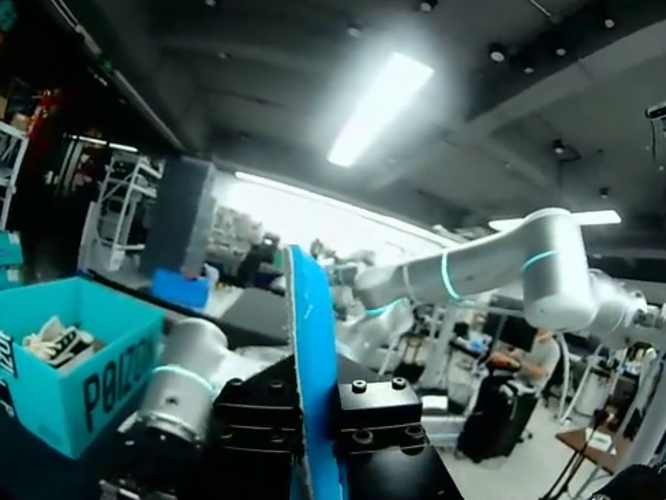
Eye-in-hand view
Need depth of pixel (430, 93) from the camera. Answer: 2.36 meters
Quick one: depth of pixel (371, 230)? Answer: 5.55 meters
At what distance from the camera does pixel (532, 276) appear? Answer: 0.36 meters
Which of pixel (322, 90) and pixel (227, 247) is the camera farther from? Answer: Pixel (227, 247)
